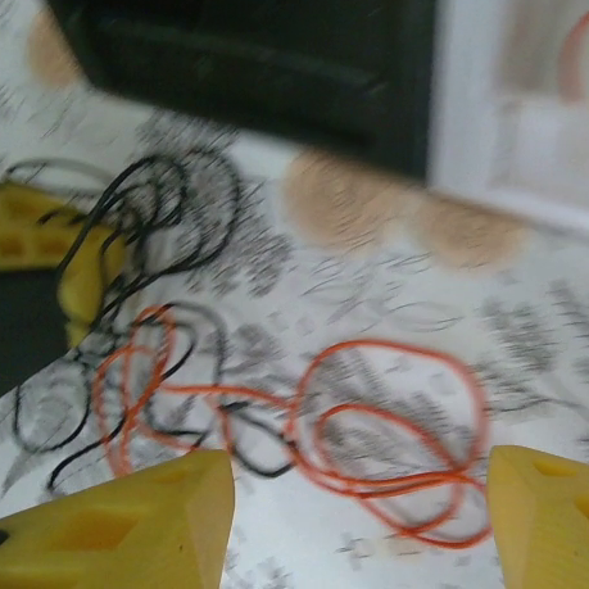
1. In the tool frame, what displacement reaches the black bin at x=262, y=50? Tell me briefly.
Go 23mm left, 71mm up and 66mm forward.
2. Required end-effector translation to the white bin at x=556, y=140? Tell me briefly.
About 39mm right, 55mm up and 32mm forward.
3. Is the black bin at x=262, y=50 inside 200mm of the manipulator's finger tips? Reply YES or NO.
YES
